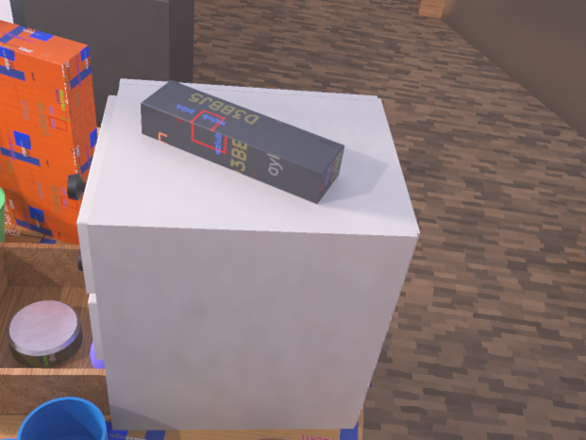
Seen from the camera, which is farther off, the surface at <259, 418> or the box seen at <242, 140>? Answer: the surface at <259, 418>
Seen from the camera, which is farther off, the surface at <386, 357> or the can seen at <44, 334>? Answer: the surface at <386, 357>
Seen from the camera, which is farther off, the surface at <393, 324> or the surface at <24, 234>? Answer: the surface at <393, 324>
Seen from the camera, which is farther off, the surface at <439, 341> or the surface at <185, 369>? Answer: the surface at <439, 341>
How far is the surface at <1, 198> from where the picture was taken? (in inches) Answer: 36.8 inches
